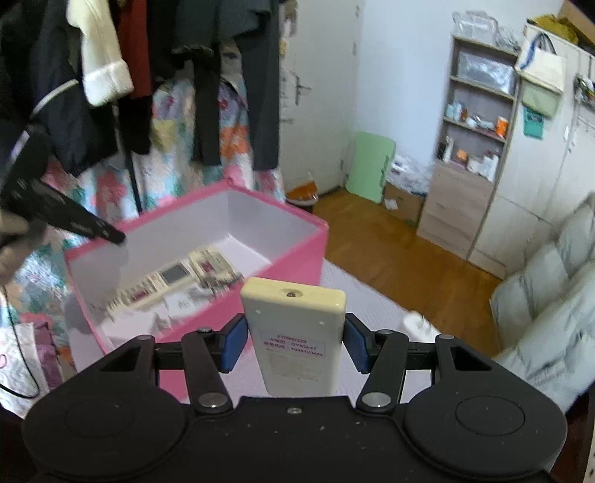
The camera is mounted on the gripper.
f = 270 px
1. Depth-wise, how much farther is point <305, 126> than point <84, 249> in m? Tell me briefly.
by 1.563 m
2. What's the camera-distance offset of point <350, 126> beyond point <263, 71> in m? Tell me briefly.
1.459 m farther.
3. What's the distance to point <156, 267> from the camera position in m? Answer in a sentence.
The depth is 0.399 m.
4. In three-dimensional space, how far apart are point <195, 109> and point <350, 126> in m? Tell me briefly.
1.737 m or so.
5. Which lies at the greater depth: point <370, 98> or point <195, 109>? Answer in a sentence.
Point <370, 98> is more distant.
